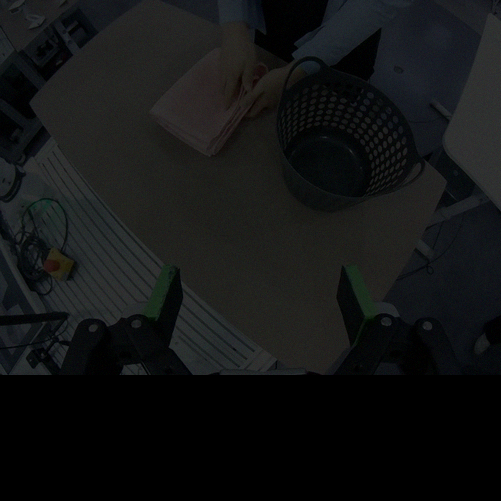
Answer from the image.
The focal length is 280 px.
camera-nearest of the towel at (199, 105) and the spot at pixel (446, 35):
towel at (199, 105)
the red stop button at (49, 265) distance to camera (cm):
63.3
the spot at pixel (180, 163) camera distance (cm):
64.8
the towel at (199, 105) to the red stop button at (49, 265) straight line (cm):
60.4
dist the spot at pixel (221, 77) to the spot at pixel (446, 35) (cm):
243.7
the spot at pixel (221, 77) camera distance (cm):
63.4
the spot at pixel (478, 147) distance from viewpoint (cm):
65.8
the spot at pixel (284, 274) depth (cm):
57.1
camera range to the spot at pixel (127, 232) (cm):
75.6
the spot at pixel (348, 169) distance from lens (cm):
63.0
